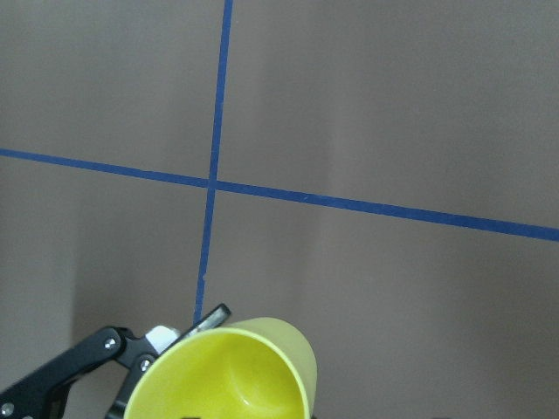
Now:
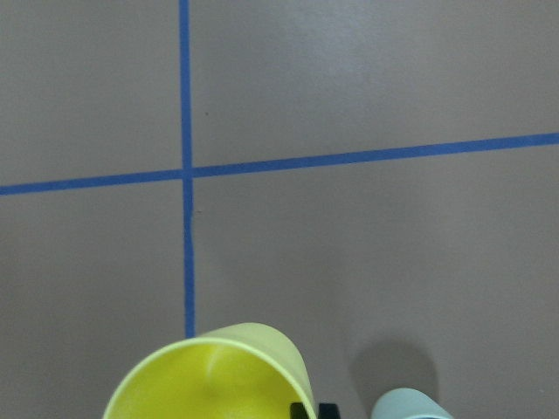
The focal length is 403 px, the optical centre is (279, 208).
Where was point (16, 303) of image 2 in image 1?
[399, 337]
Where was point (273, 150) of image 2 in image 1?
out of view
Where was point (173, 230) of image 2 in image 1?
out of view
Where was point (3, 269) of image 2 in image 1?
[390, 297]
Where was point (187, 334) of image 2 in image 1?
out of view
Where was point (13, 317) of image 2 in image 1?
[393, 350]
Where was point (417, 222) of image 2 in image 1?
out of view
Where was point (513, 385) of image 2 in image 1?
out of view
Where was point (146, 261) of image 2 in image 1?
out of view
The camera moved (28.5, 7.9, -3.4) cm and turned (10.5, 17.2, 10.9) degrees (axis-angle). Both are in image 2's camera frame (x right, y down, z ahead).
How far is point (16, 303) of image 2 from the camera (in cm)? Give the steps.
In image 1: (399, 337)
Lens distortion: small
Corrected for the turn = (399, 337) rotated by (-10.5, -17.2, -10.9) degrees = (309, 400)
Shift in x = 309 - 16 = 293 px
Pixels from centre = 309 - 279 = 30 px
Depth = (focal length × move right - pixels from centre × move ahead) / shift = (403 × 28.5 - 30 × (-3.4)) / 293 = (11485.5 - (-102)) / 293 = 11587.5 / 293 = 39.5 cm
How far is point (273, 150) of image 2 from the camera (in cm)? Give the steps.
In image 1: out of view, so can't triangulate
Depth by eye ≈ 37.9 cm
